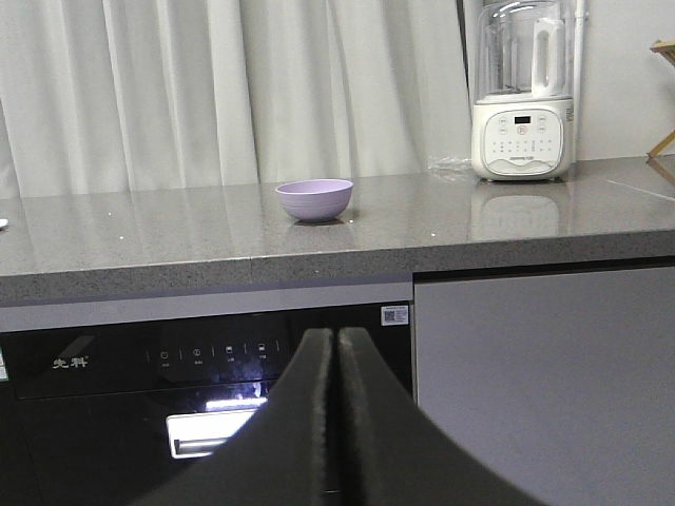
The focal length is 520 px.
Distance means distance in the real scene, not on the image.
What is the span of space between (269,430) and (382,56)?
4.191 ft

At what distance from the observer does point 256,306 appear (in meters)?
0.754

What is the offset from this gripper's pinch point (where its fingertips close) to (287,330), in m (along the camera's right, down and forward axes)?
(-0.073, 0.108, 0.648)

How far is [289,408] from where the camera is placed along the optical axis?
0.272 ft

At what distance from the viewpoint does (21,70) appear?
125.9cm

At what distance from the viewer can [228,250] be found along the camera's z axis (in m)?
0.763

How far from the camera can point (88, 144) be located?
1302mm

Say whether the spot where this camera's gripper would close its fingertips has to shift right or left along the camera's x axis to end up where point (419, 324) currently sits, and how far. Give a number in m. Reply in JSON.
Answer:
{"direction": "right", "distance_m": 0.119}

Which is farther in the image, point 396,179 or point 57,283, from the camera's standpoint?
point 396,179

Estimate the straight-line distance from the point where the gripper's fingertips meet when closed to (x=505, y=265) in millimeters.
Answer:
653

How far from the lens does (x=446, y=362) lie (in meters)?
0.788

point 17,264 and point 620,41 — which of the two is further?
point 620,41

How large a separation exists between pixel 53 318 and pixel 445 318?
0.556 m

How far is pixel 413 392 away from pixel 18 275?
58.2 centimetres

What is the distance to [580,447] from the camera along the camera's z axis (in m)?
0.836

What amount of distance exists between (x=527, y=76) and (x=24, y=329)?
1025 millimetres

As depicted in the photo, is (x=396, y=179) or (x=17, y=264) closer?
(x=17, y=264)

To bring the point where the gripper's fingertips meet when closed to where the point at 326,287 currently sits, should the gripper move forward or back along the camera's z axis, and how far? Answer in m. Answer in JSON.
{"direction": "forward", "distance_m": 0.628}

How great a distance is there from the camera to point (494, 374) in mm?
795

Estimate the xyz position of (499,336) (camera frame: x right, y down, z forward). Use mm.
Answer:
(237, 148, 776)

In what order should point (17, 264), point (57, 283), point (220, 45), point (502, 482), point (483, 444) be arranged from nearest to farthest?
point (502, 482)
point (57, 283)
point (17, 264)
point (483, 444)
point (220, 45)

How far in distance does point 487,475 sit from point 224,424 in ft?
2.649

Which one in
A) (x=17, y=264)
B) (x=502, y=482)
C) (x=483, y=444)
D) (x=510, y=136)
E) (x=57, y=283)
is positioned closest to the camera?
(x=502, y=482)

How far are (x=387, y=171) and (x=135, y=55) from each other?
66.5 cm

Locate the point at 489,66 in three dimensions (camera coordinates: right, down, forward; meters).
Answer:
(0.343, -0.381, 1.194)

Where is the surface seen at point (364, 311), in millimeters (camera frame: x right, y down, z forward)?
(39, 109, 764)

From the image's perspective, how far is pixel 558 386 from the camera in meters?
0.802
